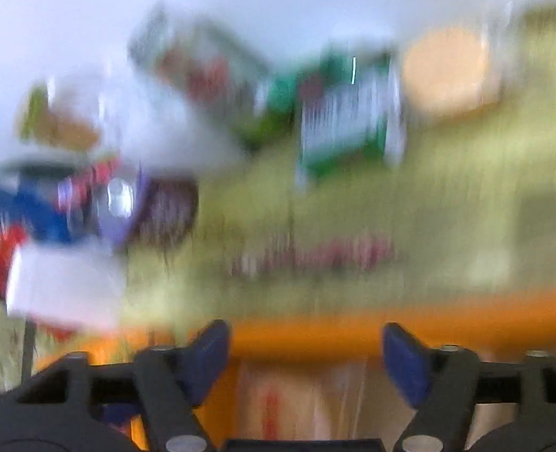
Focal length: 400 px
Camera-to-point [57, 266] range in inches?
17.7
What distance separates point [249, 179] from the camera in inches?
16.3
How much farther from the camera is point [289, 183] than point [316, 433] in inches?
4.1
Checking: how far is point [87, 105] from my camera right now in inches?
12.7
